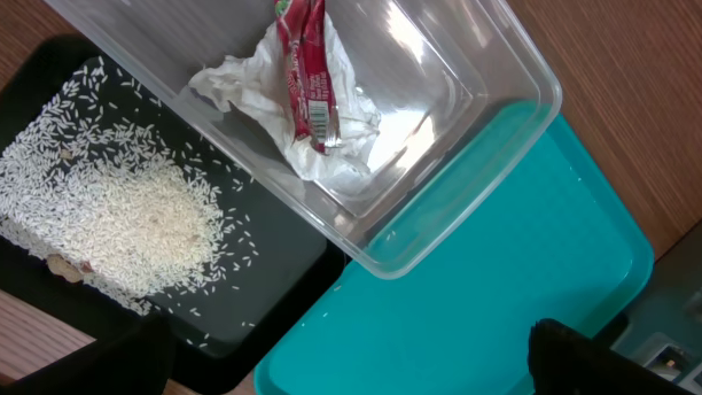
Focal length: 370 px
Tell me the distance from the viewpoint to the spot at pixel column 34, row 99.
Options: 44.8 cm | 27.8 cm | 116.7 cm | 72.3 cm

27.8 cm

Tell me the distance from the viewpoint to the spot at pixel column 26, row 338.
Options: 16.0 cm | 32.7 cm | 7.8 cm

32.7 cm

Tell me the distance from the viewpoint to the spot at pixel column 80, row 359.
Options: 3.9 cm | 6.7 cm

6.7 cm

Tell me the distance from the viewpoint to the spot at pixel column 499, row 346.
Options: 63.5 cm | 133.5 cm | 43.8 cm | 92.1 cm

43.8 cm

